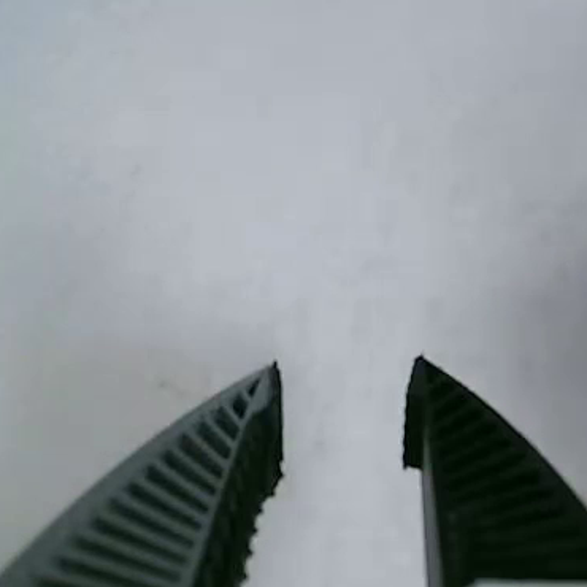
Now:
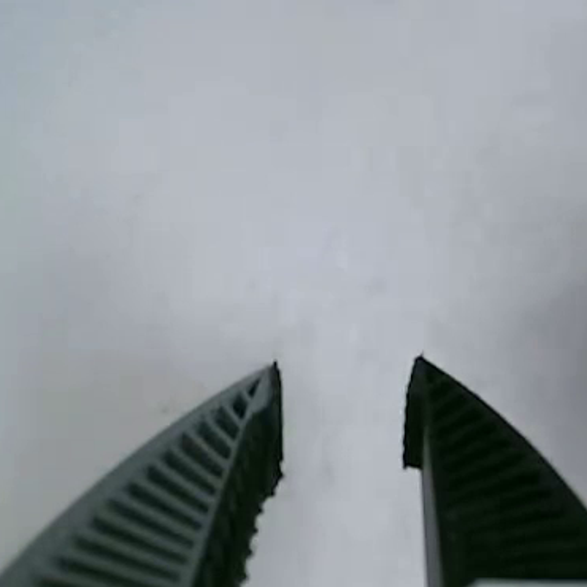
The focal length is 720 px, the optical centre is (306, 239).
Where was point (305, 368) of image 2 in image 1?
[301, 358]
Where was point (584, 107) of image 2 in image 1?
[585, 99]
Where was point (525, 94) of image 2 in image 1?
[526, 85]
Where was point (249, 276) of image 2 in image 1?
[246, 269]
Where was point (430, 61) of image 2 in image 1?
[430, 49]
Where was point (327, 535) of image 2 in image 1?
[326, 533]
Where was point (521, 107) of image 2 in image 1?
[521, 98]
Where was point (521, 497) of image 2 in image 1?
on the gripper
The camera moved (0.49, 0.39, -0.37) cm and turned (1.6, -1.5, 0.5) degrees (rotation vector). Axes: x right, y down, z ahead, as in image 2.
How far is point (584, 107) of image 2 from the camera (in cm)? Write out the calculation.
Match in image 1: (585, 99)
Lens distortion: small
With the camera's turn undone = (585, 99) rotated by (-1.6, 1.5, -0.5) degrees = (604, 116)
Shift in x = 604 − 584 = 20 px
Pixels from centre = 604 − 306 = 298 px
Depth = (focal length × move right − pixels from centre × move ahead) ÷ shift = (720 × 0.49 − 298 × (-0.37)) ÷ 20 = (352.8 − (-110.26)) ÷ 20 = 463.06 ÷ 20 = 23.2 cm
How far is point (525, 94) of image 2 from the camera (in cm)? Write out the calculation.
Match in image 1: (526, 85)
Lens distortion: small
With the camera's turn undone = (526, 85) rotated by (-1.6, 1.5, -0.5) degrees = (544, 103)
Shift in x = 544 − 525 = 19 px
Pixels from centre = 544 − 306 = 238 px
Depth = (focal length × move right − pixels from centre × move ahead) ÷ shift = (720 × 0.49 − 238 × (-0.37)) ÷ 19 = (352.8 − (-88.06)) ÷ 19 = 440.86 ÷ 19 = 23.2 cm
